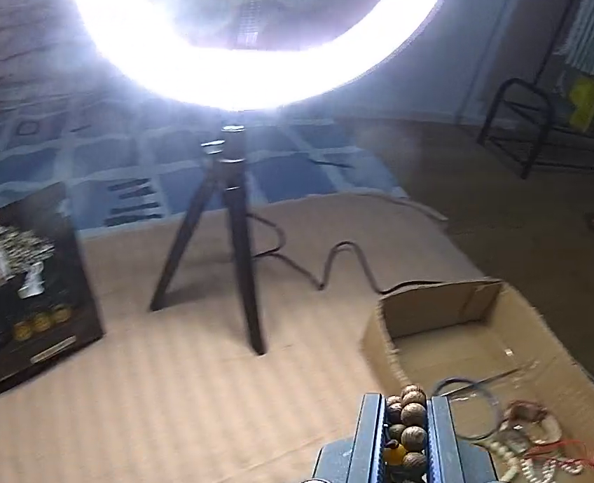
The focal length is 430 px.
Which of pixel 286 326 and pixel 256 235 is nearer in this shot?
pixel 286 326

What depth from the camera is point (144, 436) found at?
0.314 m

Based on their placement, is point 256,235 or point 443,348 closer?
point 443,348

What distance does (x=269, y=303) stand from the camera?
0.454 meters

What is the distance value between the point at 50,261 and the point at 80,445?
151mm

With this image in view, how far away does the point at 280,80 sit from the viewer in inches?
11.84

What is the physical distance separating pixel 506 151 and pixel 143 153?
5.620 feet

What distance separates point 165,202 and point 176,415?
33.9 centimetres

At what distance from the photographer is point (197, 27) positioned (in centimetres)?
26.8

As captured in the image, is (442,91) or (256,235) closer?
(256,235)

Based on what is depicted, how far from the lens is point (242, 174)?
0.354 metres

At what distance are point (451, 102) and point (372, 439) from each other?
221.0cm

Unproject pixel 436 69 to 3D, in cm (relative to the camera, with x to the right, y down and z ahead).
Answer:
(61.7, -83.9, 188.1)

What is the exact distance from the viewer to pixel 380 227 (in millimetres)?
593

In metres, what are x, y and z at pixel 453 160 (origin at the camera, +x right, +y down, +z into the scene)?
(0.641, -0.354, 1.714)

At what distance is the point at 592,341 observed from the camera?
93.0 cm

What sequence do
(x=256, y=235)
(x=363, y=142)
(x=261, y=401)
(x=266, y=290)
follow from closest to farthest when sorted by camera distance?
1. (x=261, y=401)
2. (x=266, y=290)
3. (x=256, y=235)
4. (x=363, y=142)

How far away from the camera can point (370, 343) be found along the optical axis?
38.4cm

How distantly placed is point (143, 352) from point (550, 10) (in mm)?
2408

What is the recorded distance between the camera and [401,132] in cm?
186.7

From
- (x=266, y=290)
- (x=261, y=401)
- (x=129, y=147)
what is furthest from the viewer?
(x=129, y=147)

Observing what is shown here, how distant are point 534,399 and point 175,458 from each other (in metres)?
0.351

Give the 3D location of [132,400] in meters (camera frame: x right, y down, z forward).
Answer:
(-0.150, 0.129, 0.340)
